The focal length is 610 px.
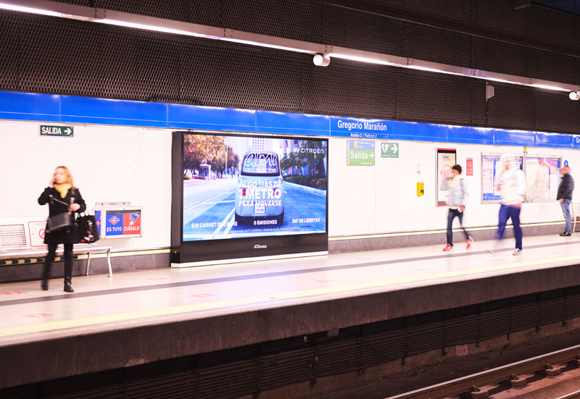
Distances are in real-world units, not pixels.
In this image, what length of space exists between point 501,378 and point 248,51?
606cm

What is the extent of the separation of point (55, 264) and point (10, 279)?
59cm

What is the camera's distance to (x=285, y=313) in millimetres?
6160

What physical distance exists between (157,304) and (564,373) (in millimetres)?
5230

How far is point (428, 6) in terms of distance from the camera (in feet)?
38.6

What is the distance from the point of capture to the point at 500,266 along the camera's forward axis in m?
9.04

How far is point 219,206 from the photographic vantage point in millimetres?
9398

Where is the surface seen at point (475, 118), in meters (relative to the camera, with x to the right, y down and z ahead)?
(4.01, -1.75, 13.23)

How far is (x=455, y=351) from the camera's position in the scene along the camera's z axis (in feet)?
29.4

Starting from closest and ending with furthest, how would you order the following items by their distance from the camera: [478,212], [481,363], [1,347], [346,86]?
[1,347] → [481,363] → [346,86] → [478,212]

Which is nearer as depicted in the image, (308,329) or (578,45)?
(308,329)

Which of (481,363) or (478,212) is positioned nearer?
(481,363)

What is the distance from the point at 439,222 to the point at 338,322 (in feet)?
22.3

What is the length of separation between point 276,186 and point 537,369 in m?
4.68

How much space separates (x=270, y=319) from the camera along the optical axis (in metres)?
6.05

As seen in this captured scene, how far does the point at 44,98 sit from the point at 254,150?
128 inches

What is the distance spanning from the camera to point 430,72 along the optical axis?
40.7 ft

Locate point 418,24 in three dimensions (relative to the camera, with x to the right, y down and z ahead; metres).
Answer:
(2.52, -3.43, 12.04)

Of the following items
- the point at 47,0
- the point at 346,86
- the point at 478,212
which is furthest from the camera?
the point at 478,212

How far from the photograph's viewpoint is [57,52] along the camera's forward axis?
7.96m

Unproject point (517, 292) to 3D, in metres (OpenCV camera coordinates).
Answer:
(3.12, 1.28, 8.41)

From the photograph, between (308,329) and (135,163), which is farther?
(135,163)

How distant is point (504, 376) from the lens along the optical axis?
728cm
